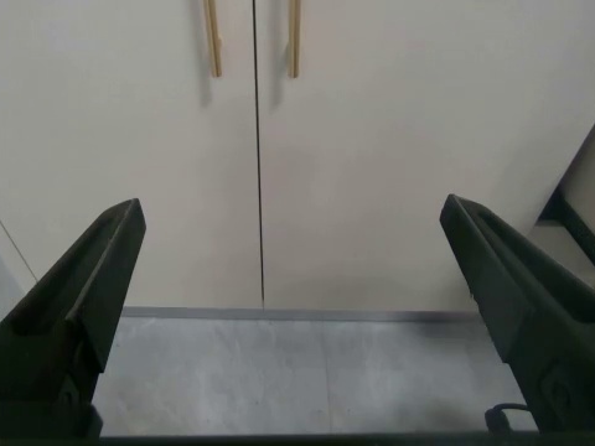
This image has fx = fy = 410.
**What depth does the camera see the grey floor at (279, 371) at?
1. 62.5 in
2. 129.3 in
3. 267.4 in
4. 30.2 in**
4.

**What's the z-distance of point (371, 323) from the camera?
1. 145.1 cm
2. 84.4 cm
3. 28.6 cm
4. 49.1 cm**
2.

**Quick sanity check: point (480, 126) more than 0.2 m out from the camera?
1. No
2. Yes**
2.

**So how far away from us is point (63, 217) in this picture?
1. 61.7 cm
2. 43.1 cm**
1.

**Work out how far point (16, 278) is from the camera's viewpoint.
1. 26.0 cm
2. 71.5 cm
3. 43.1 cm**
2.

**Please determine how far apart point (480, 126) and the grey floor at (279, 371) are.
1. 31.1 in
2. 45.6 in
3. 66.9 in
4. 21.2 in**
4.

